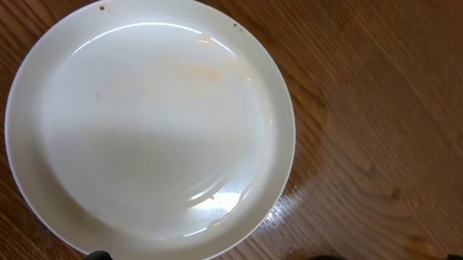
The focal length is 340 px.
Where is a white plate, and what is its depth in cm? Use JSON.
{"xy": [150, 130], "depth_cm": 24.5}
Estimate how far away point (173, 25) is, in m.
0.239
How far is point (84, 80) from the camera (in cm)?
22.3
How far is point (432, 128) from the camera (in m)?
0.346
